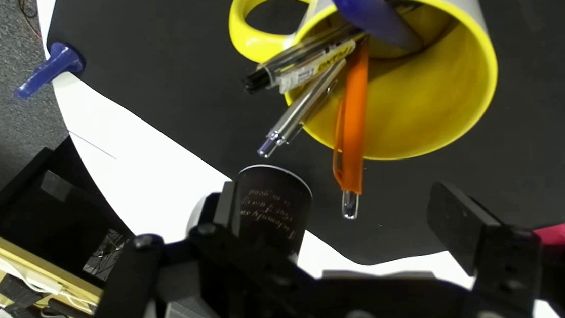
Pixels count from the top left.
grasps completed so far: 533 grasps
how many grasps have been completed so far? 533 grasps have been completed so far.
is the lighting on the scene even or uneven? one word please uneven
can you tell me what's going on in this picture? a yellow mug with several pens sticking out of it lies on a dark surface, with a dark cylinder and black gripper parts near the bottom.
Measure how far pixel column 346, row 53 and the orange pen near column 355, row 121 are from each other. Report lengths in centimeters. Just the number. 3.3
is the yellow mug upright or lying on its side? lying on its side
